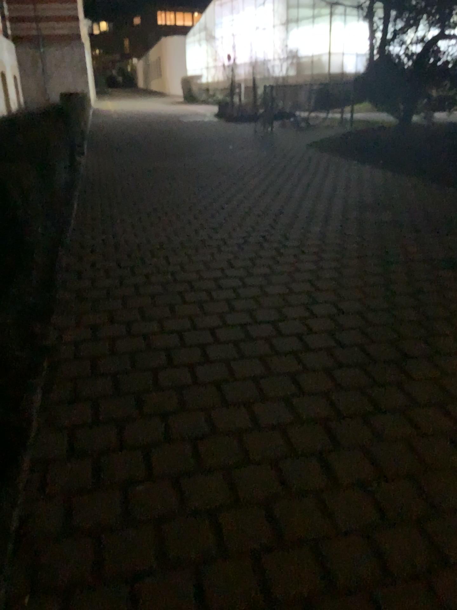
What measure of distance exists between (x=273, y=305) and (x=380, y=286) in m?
0.88

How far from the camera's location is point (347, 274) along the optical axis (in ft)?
13.1

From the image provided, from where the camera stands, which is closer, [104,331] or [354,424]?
[354,424]

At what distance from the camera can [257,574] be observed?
160 centimetres

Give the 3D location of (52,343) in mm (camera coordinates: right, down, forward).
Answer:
(-1004, 257, 2928)

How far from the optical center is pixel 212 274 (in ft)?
13.1

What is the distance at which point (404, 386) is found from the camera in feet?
8.48

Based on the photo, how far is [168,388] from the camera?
8.36ft

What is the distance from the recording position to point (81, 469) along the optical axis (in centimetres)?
201

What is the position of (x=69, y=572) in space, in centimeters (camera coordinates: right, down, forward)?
(-50, 86, 160)

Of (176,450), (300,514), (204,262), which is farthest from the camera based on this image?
(204,262)

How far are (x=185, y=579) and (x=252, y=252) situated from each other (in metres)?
3.16

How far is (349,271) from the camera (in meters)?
4.03

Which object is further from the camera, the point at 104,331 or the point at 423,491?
the point at 104,331

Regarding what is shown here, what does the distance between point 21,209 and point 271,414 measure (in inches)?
84.3

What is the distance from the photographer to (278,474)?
6.56 feet

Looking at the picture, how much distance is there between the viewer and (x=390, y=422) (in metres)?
2.32

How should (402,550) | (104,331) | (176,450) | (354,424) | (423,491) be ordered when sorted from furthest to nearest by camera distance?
(104,331) > (354,424) > (176,450) > (423,491) > (402,550)

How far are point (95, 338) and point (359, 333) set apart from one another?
1578 millimetres

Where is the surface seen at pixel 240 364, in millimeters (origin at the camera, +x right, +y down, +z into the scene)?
(70, 358, 2760)

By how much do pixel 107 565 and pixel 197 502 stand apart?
378 mm

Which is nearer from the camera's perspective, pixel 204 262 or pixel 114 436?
pixel 114 436

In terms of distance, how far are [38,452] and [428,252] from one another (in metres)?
3.66
